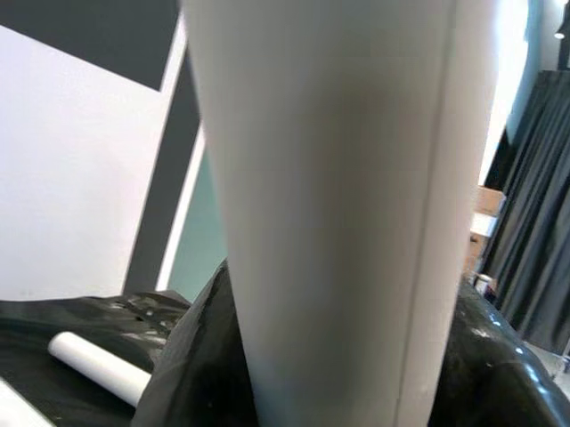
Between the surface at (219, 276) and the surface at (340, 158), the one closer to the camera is the surface at (340, 158).
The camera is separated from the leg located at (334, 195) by 5.1 centimeters.
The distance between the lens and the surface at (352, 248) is 5.3 centimeters.
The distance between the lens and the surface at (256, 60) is 4.8 centimeters.
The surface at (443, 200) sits 5.5 centimeters from the camera.
